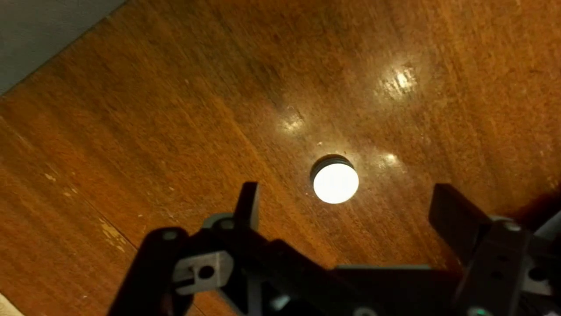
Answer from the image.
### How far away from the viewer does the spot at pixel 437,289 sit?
9 cm

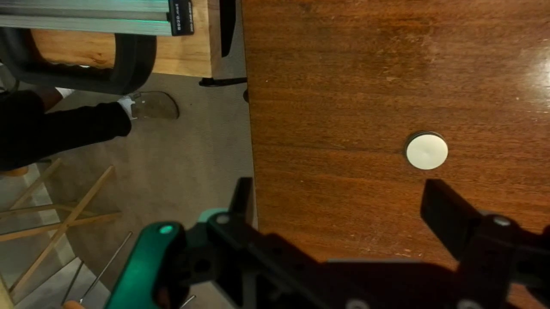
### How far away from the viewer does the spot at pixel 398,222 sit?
40 cm

